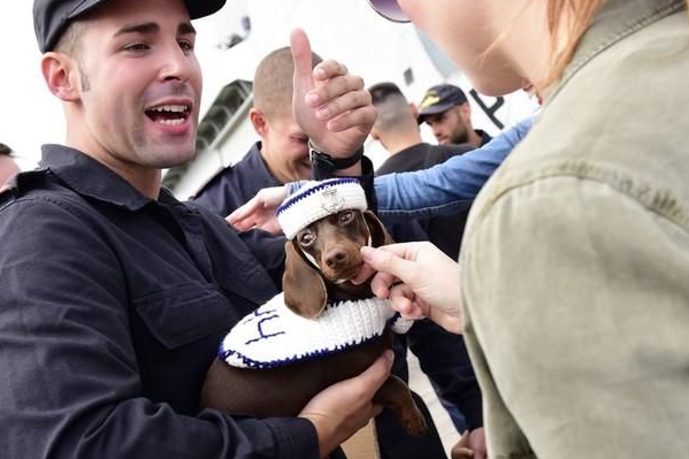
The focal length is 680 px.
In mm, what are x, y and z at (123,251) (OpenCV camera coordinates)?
(-534, 53, 1654)

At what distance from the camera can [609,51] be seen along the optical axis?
0.75 metres

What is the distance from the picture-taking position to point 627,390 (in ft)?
1.90

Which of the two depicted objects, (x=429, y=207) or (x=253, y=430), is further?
(x=429, y=207)

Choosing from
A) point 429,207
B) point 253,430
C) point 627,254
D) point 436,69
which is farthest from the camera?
point 436,69

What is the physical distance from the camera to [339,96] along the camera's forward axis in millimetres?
2129

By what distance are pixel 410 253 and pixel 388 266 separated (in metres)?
0.07

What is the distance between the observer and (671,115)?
656 millimetres

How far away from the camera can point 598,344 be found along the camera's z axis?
590 mm

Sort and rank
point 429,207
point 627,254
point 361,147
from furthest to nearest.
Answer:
1. point 429,207
2. point 361,147
3. point 627,254

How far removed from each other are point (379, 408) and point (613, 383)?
164 centimetres

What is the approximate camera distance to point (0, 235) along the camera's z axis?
5.04 ft

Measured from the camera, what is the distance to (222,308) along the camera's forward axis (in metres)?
1.86

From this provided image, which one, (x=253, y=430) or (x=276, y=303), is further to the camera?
(x=276, y=303)

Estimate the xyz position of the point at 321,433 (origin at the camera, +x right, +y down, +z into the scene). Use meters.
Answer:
(-0.06, 0.53, 1.77)

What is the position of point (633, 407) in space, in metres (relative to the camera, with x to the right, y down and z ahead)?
(0.25, 0.15, 0.58)

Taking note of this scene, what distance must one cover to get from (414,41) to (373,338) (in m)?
8.58

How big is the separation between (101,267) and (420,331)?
1.78m

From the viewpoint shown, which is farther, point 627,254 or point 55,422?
point 55,422

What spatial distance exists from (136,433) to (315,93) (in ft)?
3.71

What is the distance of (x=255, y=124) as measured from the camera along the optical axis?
3.60 meters

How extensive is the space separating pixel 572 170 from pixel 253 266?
5.38 feet

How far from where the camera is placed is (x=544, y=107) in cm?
78
